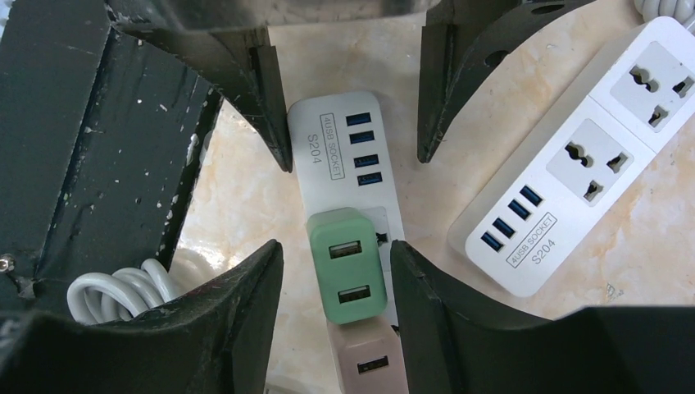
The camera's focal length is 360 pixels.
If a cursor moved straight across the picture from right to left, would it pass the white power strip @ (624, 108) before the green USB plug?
Yes.

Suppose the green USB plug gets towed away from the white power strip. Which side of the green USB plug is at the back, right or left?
Right.

